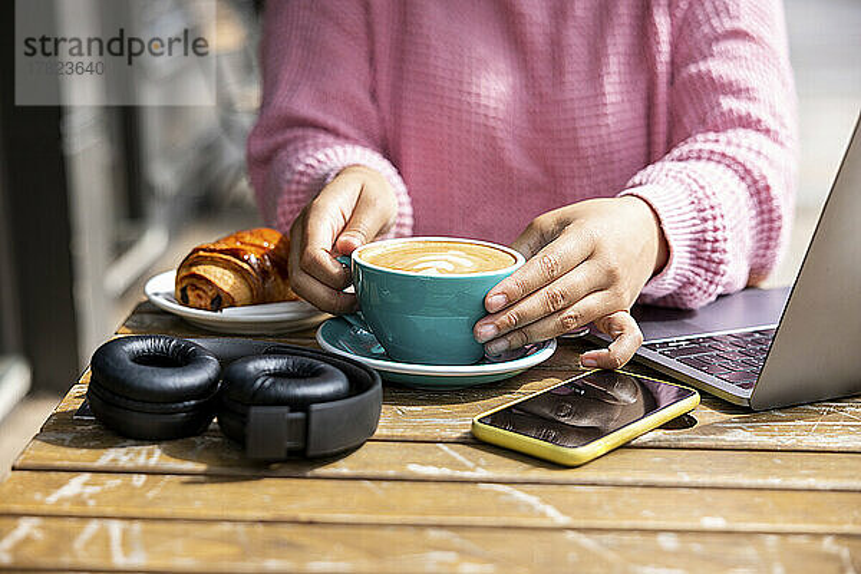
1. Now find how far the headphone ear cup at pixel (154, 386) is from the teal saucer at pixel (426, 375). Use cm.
Somewhere around 18.8 cm.
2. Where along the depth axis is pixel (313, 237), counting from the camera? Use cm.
Maybe 107.0 cm.
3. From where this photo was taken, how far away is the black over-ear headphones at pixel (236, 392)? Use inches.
I'd say 33.7 in.
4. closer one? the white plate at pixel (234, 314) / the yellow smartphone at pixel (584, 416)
Going with the yellow smartphone.
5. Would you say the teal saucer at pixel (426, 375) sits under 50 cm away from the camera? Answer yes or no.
no
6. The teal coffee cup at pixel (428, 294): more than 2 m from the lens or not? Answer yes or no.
no
